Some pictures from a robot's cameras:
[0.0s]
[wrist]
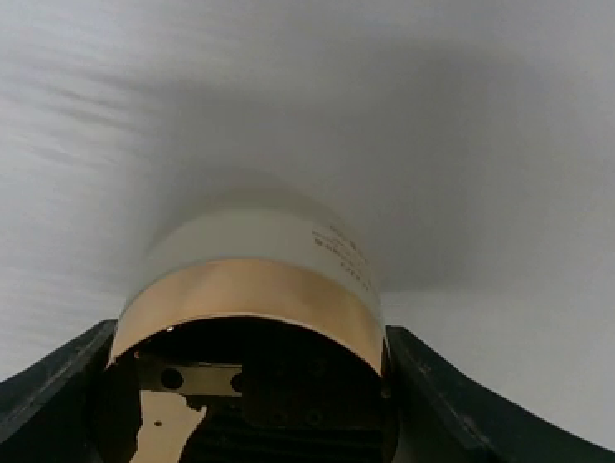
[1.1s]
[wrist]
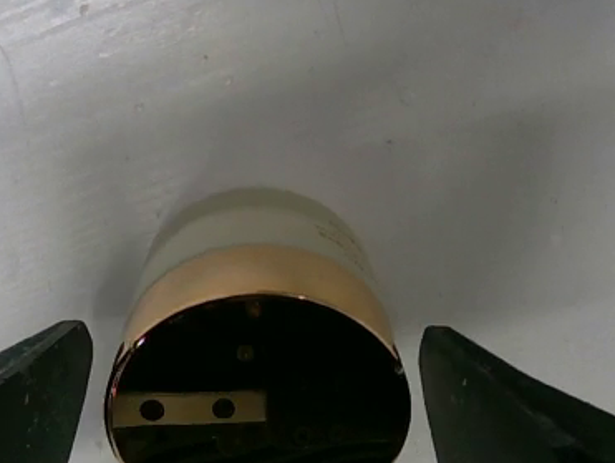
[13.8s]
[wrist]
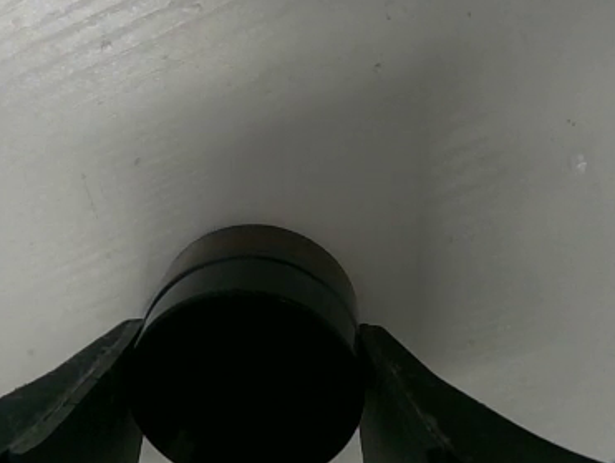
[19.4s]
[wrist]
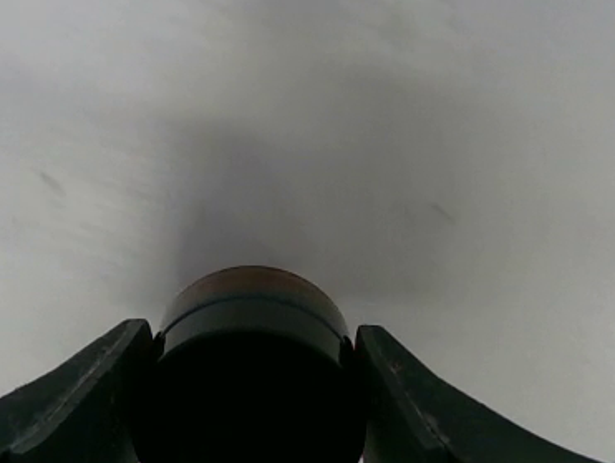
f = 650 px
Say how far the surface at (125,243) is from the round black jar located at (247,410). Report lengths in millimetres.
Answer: 69 millimeters.
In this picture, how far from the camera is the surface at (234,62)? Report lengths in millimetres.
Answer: 149 millimeters.
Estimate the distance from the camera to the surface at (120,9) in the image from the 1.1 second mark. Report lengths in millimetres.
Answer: 124 millimeters.
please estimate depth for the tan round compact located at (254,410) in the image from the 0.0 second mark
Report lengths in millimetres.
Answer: 114 millimeters.
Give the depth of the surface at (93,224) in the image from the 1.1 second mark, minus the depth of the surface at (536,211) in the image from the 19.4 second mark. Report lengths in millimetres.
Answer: -22 millimeters.
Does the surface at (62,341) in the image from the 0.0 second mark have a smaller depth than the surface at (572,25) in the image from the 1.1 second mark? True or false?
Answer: False.
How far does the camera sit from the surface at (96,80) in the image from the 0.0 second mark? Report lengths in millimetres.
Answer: 133 millimeters.
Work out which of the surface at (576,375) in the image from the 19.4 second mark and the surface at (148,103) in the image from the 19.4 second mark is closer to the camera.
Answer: The surface at (148,103) in the image from the 19.4 second mark.
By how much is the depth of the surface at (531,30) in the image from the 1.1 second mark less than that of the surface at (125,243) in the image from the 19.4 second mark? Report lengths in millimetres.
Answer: 31 millimeters.
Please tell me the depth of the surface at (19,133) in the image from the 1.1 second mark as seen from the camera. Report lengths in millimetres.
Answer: 132 millimeters.
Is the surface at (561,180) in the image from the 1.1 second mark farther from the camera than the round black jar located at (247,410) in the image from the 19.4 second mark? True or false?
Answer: True.
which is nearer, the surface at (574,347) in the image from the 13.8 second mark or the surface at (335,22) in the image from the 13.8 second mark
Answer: The surface at (335,22) in the image from the 13.8 second mark.
